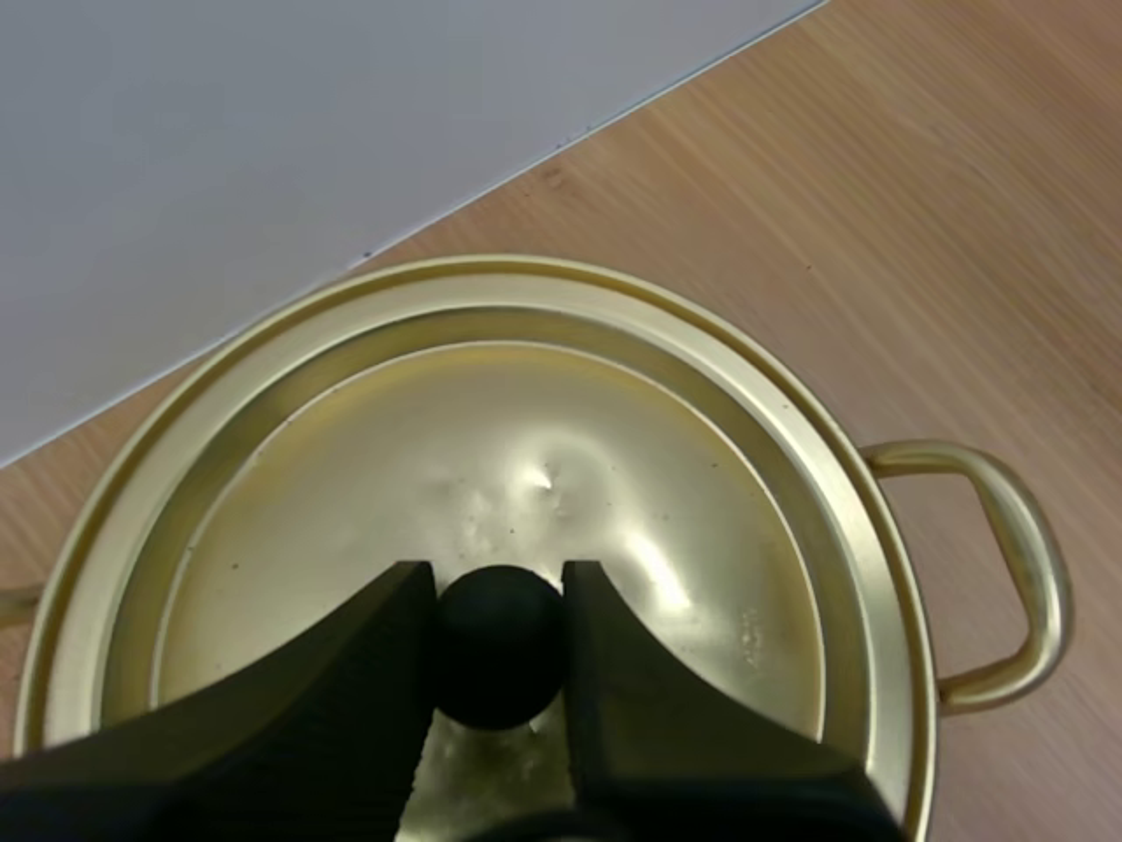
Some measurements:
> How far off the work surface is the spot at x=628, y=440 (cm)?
approximately 6.8 cm
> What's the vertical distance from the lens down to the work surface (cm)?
approximately 20.7 cm
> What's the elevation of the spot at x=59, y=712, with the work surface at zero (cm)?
approximately 6.9 cm
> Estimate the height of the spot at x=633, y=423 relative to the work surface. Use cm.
approximately 6.8 cm
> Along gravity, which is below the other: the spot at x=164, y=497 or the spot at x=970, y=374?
the spot at x=970, y=374
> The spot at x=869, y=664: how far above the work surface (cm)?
approximately 7.3 cm
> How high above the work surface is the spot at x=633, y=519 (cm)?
approximately 6.7 cm
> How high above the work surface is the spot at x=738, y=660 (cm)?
approximately 6.6 cm
